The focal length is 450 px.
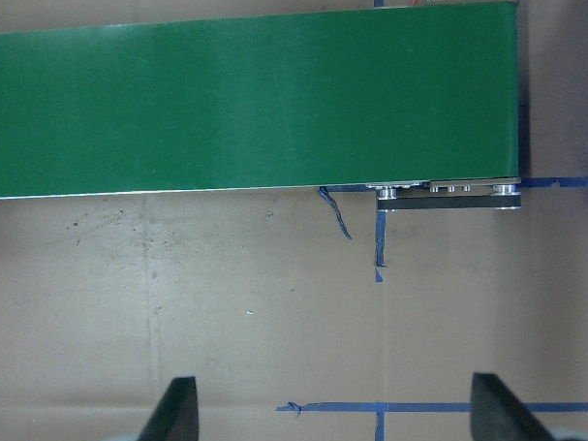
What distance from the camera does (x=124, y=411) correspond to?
50.6 cm

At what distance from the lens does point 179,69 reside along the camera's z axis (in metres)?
0.405

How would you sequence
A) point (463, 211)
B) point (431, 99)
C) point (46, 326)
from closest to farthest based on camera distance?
point (431, 99) → point (463, 211) → point (46, 326)

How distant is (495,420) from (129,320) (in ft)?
1.459

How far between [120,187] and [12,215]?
174 millimetres

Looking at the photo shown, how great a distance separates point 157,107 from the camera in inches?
16.05

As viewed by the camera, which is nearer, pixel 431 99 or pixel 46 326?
pixel 431 99

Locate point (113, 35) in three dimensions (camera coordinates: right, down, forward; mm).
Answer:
(-162, -166, 406)

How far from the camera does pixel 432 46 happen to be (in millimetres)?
391

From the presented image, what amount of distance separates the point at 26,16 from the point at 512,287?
1.931ft

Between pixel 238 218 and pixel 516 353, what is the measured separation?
32.9 centimetres

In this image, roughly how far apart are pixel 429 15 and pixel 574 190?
237mm

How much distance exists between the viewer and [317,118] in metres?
0.400

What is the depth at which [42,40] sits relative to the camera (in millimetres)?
410

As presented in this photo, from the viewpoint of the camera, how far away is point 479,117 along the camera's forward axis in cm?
39.2

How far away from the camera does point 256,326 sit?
490 mm

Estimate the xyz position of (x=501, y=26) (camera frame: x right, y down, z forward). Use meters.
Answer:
(0.179, -0.167, 0.386)

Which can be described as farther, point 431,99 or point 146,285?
point 146,285

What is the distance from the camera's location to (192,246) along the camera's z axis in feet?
1.601

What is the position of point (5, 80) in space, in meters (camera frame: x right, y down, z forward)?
(-0.265, -0.128, 0.414)

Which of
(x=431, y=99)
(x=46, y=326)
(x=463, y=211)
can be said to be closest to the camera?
(x=431, y=99)

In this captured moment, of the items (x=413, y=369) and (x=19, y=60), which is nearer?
(x=19, y=60)

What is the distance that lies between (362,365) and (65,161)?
14.22 inches
